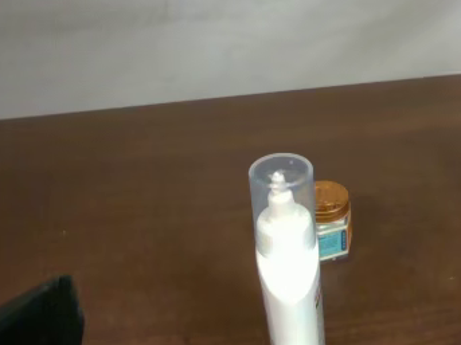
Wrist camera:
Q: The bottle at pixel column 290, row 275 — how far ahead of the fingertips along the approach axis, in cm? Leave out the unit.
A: 7.8
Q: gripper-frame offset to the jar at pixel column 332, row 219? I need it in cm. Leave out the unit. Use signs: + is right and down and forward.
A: (2.7, 11.5, 18.5)
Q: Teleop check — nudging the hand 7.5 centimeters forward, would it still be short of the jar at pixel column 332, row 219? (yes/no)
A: Yes
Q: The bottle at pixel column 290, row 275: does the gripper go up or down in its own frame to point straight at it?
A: down
